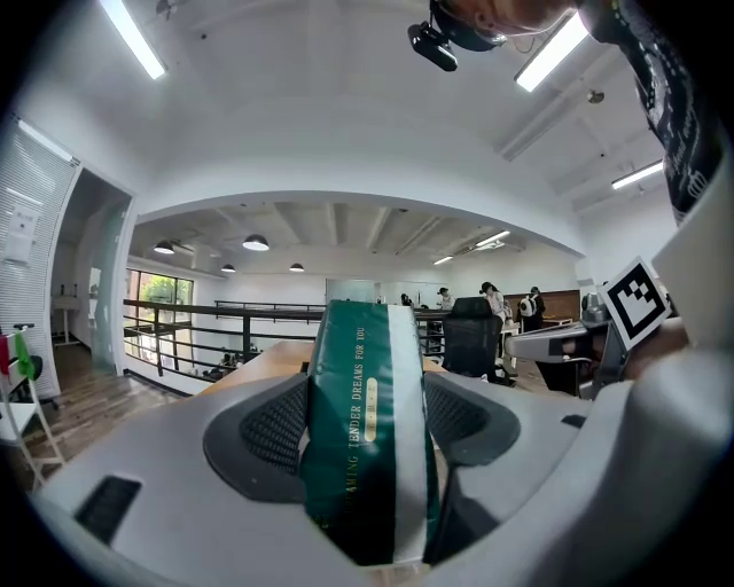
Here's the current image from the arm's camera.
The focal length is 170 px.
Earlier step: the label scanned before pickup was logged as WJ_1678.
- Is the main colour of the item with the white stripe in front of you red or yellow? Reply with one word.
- Green
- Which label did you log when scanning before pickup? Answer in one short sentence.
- The label logged before pickup was WJ_1678.
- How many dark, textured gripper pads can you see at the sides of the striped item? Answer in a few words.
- Two gripper pads
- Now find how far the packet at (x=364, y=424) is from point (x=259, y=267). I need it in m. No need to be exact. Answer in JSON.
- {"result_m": 7.3}
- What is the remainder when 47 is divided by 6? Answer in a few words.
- The remainder is 5
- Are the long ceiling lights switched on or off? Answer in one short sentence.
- The long ceiling lights are switched on.
